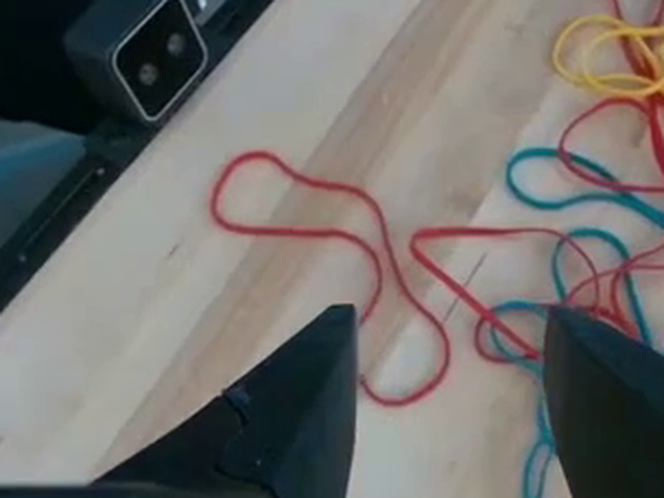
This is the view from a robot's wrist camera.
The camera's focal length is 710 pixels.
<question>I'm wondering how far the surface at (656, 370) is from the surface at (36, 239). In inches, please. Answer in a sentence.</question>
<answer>Going straight from the surface at (36, 239) to the surface at (656, 370) covers 10.8 in.</answer>
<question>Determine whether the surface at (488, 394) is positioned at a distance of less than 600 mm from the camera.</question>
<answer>Yes.</answer>
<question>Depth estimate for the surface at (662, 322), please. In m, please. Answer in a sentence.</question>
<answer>Looking through the camera, the surface at (662, 322) is about 0.263 m away.</answer>
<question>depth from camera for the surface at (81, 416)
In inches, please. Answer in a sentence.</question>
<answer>From where the picture was taken, the surface at (81, 416) is about 10.7 in away.</answer>
